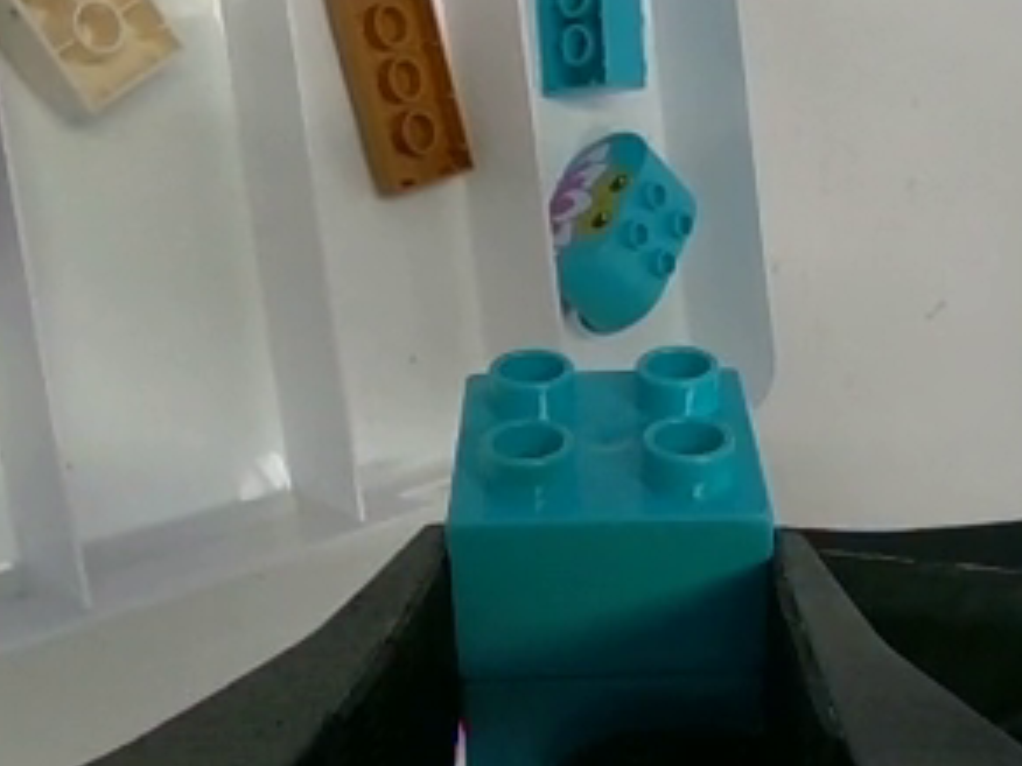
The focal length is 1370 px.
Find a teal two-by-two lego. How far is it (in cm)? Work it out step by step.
Position in the image: (610, 487)
Opposite edges: (453, 584), (768, 576)
Span in pixels = √((768 - 453)² + (584 - 576)²) = 315 px
Real span ≈ 3.0 cm
Depth = focal length × real span / span in pixels = 1370 × 3.0 / 315 = 13.0 cm
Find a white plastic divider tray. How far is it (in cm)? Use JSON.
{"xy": [173, 355], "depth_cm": 36.7}
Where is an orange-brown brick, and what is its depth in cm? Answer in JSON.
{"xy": [383, 12], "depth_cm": 40.7}
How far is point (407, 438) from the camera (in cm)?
42.7
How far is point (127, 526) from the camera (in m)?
0.358
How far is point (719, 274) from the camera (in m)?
0.515
